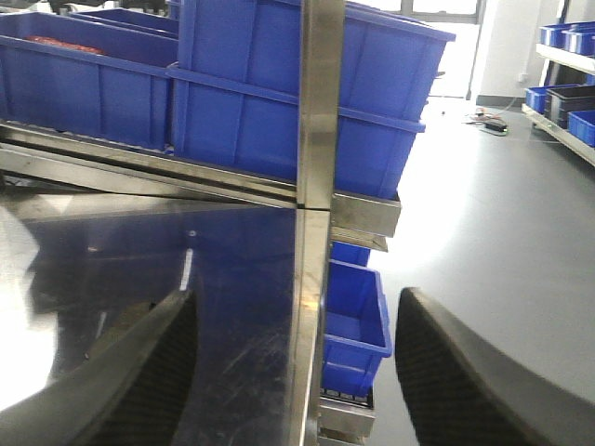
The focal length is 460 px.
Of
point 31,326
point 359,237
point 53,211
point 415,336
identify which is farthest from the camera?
point 359,237

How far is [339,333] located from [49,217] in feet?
3.01

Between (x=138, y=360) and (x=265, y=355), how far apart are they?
0.42 m

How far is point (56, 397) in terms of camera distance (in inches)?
2.79

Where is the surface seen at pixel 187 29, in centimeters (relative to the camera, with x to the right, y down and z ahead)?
(-19.0, -30.9, 79.8)

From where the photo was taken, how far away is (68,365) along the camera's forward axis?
1.524ft

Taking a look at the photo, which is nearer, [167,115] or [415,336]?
[415,336]

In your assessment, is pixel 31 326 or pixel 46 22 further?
pixel 46 22

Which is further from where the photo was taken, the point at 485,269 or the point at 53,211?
the point at 485,269

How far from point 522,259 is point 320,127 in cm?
188.0

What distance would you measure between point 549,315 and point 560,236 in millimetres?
770

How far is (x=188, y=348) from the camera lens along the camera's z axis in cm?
10.9

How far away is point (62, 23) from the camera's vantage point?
1.18 metres

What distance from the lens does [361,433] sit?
1179mm

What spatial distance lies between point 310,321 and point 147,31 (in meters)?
1.06

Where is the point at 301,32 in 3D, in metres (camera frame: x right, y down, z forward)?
(0.006, -0.269, 0.704)

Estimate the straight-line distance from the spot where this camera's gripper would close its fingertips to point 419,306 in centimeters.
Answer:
3.2

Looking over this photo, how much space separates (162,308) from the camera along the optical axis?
0.335ft

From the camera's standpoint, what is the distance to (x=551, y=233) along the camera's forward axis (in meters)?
2.50

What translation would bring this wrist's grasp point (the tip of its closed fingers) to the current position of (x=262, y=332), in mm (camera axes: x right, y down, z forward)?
(-40, 109, 396)

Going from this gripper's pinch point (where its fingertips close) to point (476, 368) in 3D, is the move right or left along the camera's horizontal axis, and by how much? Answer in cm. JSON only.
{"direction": "right", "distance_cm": 3.1}

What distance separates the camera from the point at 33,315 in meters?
0.53

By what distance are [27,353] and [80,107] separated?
595 millimetres

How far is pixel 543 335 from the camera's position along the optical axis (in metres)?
1.76

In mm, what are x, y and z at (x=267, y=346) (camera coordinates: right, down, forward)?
(-33, 149, 497)

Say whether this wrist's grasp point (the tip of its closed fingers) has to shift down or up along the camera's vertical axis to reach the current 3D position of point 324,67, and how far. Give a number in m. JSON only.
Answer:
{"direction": "up", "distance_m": 0.247}

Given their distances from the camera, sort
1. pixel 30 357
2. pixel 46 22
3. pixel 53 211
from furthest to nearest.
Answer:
1. pixel 46 22
2. pixel 53 211
3. pixel 30 357
